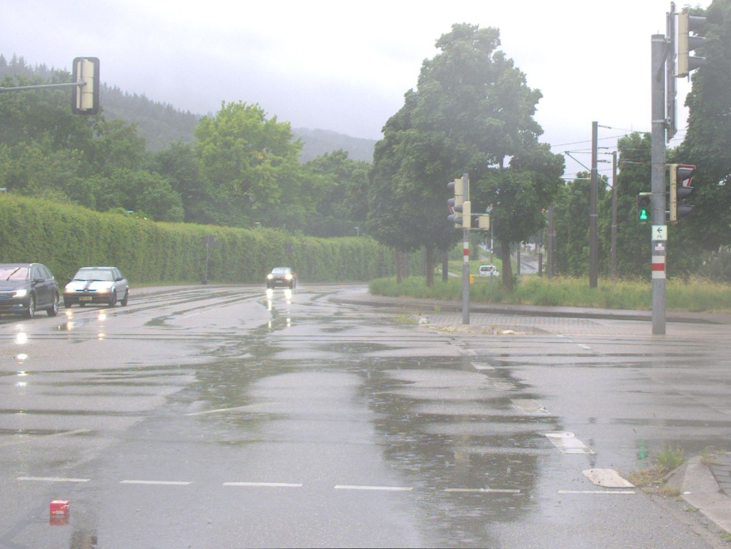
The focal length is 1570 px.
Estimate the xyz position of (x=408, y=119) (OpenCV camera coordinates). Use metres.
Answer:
(1.79, -6.36, 64.60)

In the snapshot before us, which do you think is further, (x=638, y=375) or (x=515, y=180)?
(x=515, y=180)

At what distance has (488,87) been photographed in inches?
2071

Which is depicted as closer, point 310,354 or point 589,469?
point 589,469

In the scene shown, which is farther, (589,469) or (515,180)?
(515,180)

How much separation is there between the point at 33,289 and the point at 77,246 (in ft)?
102

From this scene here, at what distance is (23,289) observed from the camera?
134ft

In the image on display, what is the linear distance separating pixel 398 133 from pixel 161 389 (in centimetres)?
4768

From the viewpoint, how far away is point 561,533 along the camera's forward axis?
8539 mm

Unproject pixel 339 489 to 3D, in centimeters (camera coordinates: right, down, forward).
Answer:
(-17, 138, 1014)

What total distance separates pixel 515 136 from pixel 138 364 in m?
32.9

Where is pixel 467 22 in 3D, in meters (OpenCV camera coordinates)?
(3.56, -8.69, 54.47)

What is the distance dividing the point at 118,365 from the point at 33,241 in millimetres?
42716

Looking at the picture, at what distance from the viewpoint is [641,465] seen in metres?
11.4

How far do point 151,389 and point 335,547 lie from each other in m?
9.35

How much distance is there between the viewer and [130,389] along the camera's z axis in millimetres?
17241

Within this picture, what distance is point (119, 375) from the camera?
1941 centimetres

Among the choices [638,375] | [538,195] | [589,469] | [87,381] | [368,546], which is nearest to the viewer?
[368,546]

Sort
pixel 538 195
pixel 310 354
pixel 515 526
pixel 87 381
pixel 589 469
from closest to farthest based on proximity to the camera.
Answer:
pixel 515 526, pixel 589 469, pixel 87 381, pixel 310 354, pixel 538 195

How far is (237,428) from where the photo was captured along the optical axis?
1376 centimetres

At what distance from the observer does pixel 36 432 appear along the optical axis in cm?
1327

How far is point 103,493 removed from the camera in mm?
9839

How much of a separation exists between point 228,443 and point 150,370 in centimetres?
812
